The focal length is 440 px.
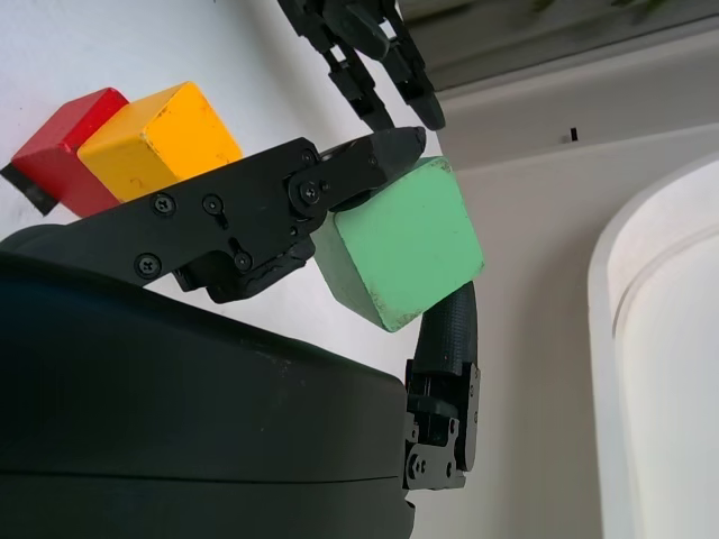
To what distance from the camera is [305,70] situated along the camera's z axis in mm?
479

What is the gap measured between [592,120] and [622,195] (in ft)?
1.929

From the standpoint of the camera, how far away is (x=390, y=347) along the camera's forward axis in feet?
2.047

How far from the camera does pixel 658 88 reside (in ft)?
4.699

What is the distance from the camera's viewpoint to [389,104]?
2.213ft

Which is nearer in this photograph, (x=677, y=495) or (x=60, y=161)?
(x=60, y=161)

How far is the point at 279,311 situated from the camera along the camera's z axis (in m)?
0.416

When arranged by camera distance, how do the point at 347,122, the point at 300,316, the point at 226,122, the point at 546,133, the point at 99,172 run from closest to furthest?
the point at 99,172, the point at 226,122, the point at 300,316, the point at 347,122, the point at 546,133

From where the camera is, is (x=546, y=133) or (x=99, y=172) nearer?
(x=99, y=172)

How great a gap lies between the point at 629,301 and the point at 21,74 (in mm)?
931

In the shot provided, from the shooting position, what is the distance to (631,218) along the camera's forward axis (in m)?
0.830

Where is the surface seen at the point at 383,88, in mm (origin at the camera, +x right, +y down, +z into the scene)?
(22, -274, 659)

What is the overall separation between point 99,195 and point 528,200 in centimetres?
97.2

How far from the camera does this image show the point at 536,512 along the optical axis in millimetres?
622

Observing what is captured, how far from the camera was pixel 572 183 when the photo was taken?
103.3cm

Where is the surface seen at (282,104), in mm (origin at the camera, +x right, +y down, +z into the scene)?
(-86, -165, 439)

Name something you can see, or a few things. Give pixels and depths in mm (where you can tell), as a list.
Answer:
- green block [398, 257]
- yellow block [169, 127]: 203 mm

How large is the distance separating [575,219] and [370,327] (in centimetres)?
63.2
